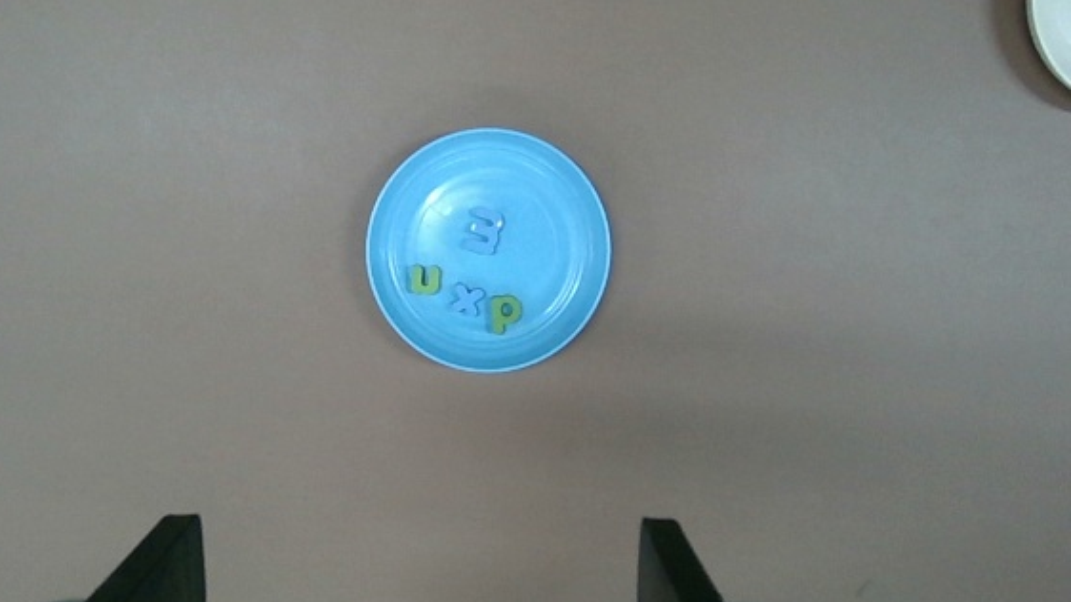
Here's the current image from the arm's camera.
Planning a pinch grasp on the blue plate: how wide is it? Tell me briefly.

About 19.8 centimetres, judging by the image.

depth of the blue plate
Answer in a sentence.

I'd say 62.4 centimetres.

